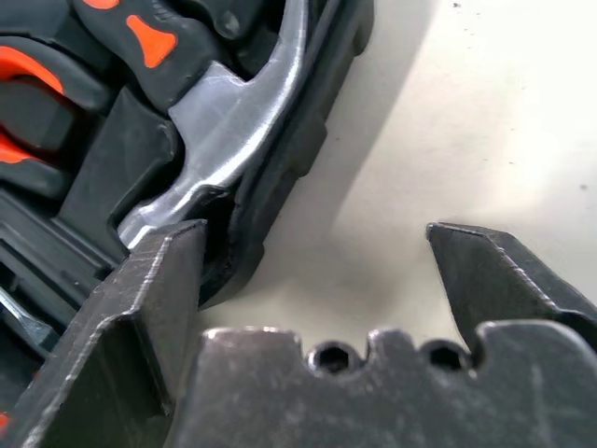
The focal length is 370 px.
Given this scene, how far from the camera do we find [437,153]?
108 millimetres

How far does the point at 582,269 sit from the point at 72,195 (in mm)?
155

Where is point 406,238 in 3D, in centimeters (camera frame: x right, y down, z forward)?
(3.4, 0.5, 11.0)

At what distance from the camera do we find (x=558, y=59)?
0.324 ft

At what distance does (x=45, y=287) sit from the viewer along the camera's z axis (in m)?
0.124

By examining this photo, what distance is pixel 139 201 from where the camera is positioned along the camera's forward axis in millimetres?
116

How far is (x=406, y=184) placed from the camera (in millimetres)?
110

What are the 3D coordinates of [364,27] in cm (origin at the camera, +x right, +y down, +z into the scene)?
(2.0, -5.6, 10.5)

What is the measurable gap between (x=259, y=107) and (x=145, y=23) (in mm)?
48

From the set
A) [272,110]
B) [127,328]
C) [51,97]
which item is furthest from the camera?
[51,97]

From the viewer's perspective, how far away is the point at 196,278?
9.5cm

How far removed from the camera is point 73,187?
123mm

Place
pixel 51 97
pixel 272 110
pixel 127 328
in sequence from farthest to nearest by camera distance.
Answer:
pixel 51 97 > pixel 272 110 > pixel 127 328

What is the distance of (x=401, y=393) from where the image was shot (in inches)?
1.98

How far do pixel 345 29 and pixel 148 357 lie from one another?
0.090 meters

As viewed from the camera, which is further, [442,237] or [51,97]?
[51,97]

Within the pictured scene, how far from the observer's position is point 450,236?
9.1 centimetres

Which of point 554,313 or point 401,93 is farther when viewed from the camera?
point 401,93

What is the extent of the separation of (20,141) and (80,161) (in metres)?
0.023

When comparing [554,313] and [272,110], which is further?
[272,110]

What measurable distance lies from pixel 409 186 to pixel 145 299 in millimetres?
80

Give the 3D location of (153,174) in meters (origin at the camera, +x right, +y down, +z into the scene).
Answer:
(-0.043, -0.015, 0.112)

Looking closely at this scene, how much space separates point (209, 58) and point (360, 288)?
82 millimetres
